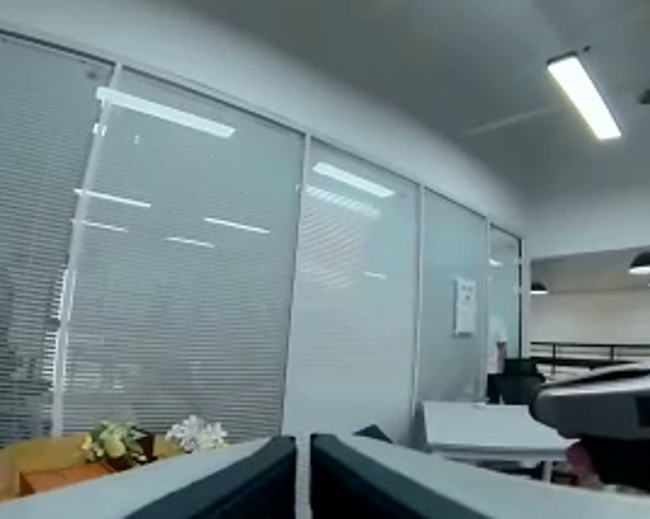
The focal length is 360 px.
camera-to-surface at 129,224 distance (meters) ... 1.5
foreground pick, the surface at 200,495 vs the surface at 602,173 ... surface at 200,495
camera-to-surface at 384,10 distance (meters) ... 2.5
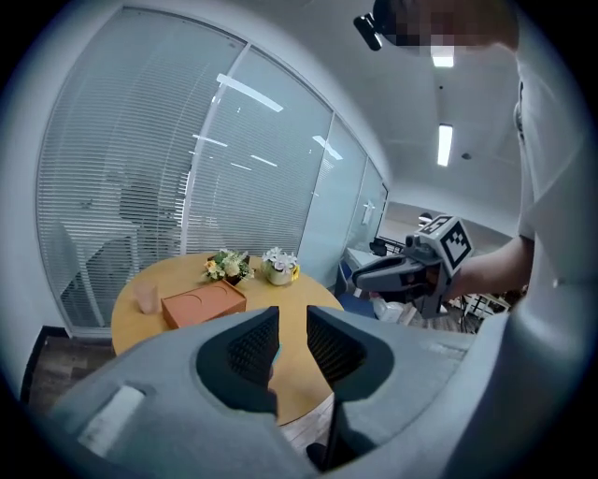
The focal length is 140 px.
camera-to-surface at 258,291 distance (meters) ... 0.6
foreground pick, the surface at 272,152 vs the surface at 350,187 ... surface at 272,152
camera-to-surface at 373,126 distance (meters) ... 2.1
